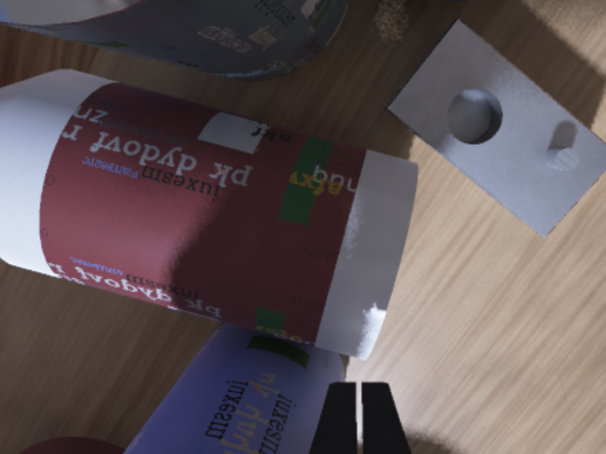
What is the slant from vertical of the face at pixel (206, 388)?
about 0°

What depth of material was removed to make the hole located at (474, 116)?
about 1.6 cm

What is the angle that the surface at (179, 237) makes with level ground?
about 2°

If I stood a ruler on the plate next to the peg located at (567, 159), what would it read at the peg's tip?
about 0.9 cm

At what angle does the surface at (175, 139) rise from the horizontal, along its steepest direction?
about 46°

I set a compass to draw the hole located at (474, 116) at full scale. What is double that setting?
about 1.6 cm

